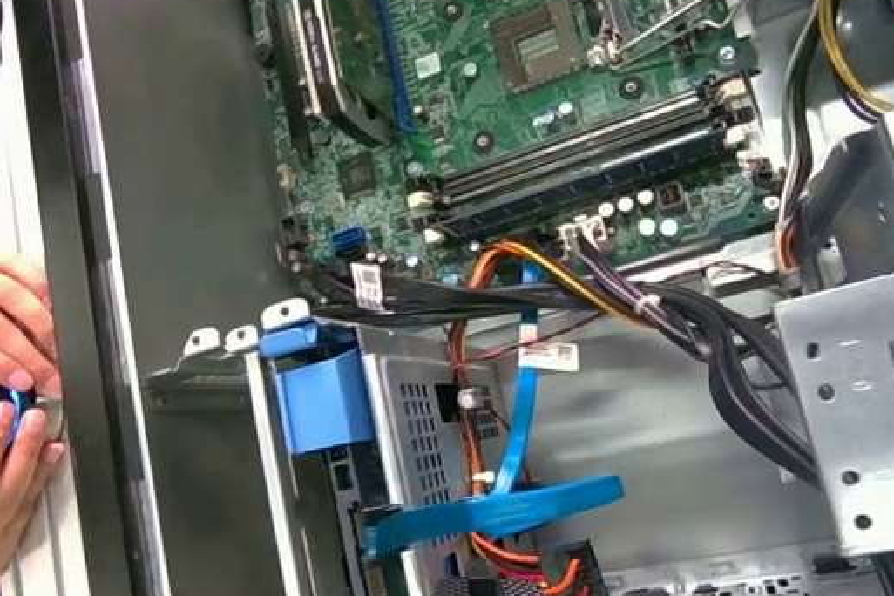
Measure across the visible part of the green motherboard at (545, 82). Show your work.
Actual size ≈ 25.7 cm
Endpoints: (273, 110), (755, 62)
Apparent size = √((755 - 273)² + (110 - 62)²) = 484 px
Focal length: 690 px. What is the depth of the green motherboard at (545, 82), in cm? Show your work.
Distance = focal length · actual size / apparent size = 690 · 25.7 / 484 = 36.6 cm
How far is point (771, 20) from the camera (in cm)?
31.6
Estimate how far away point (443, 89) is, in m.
0.36
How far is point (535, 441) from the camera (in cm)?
35.3
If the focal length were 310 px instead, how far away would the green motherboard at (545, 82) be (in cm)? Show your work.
Distance = focal length · actual size / apparent size = 310 · 25.7 / 484 = 16.5 cm
